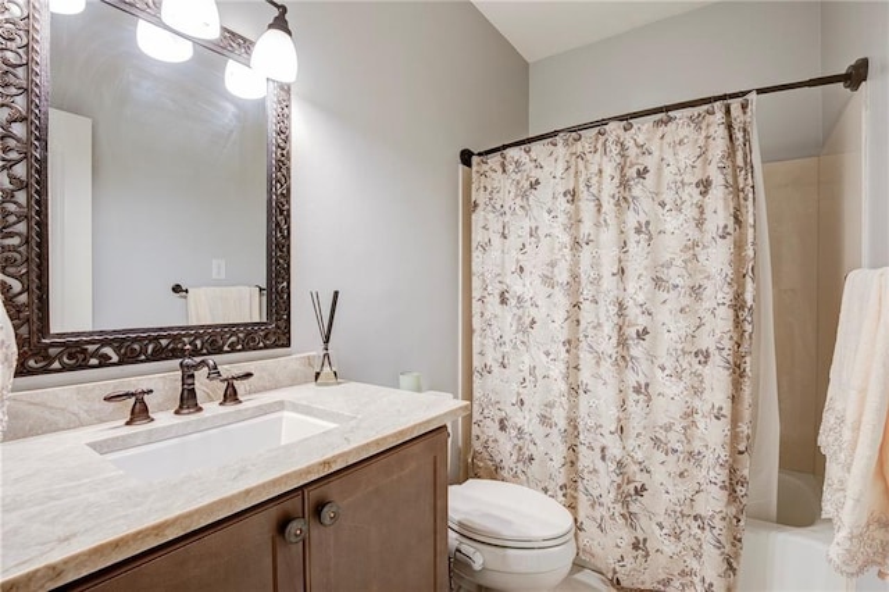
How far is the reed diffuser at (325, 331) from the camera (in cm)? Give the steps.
Endpoints: (317, 291), (317, 384)
Actual size ~ 31.0 cm
Size in pixels = 384 - 291 = 93 px
Focal length ~ 420 px
Distance from the camera = focal length * actual size / size in pixels = 420 * 31.0 / 93 = 140.0 cm
